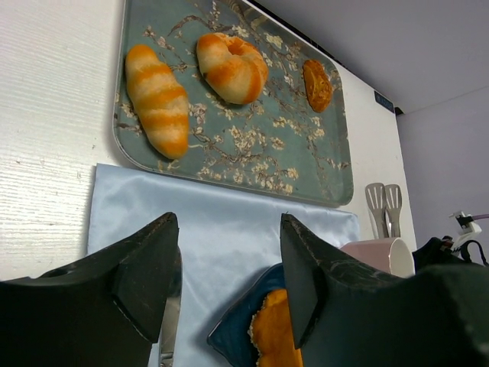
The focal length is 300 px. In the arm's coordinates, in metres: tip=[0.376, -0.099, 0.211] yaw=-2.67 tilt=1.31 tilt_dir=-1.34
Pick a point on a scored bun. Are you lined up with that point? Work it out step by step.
Scored bun: pixel (270, 329)
Where the gripper would land if lowered vertically: (105, 253)
Error right in the picture ≈ 0.176 m
Error up in the picture ≈ -0.075 m
Picture right, in the arm's axes = (cos(yaw), sin(yaw)) = (cos(-2.67), sin(-2.67)) = (-0.891, -0.454)
Picture up, in the arm's axes = (-sin(yaw), cos(yaw)) = (0.454, -0.891)
Move = error right × picture right + error up × picture up = 0.176 × (-0.891, -0.454) + (-0.075) × (0.454, -0.891) = (-0.191, -0.013) m
Target = tip + move = (0.376, -0.099) + (-0.191, -0.013) = (0.185, -0.112) m
Length of the move = √((-0.191)² + (-0.013)²) = 0.191 m
Lined up (within 0.02 m)? 0.191 ≥ 0.02, so no
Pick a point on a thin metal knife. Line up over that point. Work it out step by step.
Thin metal knife: pixel (172, 309)
Where the gripper would land if lowered vertically: (105, 253)
Error right in the picture ≈ 0.076 m
Error up in the picture ≈ -0.052 m
Picture right, in the arm's axes = (cos(yaw), sin(yaw)) = (cos(-2.67), sin(-2.67)) = (-0.891, -0.454)
Picture up, in the arm's axes = (-sin(yaw), cos(yaw)) = (0.454, -0.891)
Move = error right × picture right + error up × picture up = 0.076 × (-0.891, -0.454) + (-0.052) × (0.454, -0.891) = (-0.091, 0.012) m
Target = tip + move = (0.376, -0.099) + (-0.091, 0.012) = (0.285, -0.087) m
Length of the move = √((-0.091)² + 0.012²) = 0.092 m
Lined up already (within 0.02 m)? 0.092 ≥ 0.02, so no
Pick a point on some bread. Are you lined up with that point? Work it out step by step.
Bread: pixel (233, 68)
Where the gripper would land if lowered vertically: (105, 253)
Error right in the picture ≈ 0.106 m
Error up in the picture ≈ 0.236 m
Picture right, in the arm's axes = (cos(yaw), sin(yaw)) = (cos(-2.67), sin(-2.67)) = (-0.891, -0.454)
Picture up, in the arm's axes = (-sin(yaw), cos(yaw)) = (0.454, -0.891)
Move = error right × picture right + error up × picture up = 0.106 × (-0.891, -0.454) + 0.236 × (0.454, -0.891) = (0.013, -0.258) m
Target = tip + move = (0.376, -0.099) + (0.013, -0.258) = (0.389, -0.357) m
Length of the move = √(0.013² + (-0.258)²) = 0.258 m
Lined up (within 0.02 m)? 0.258 ≥ 0.02, so no
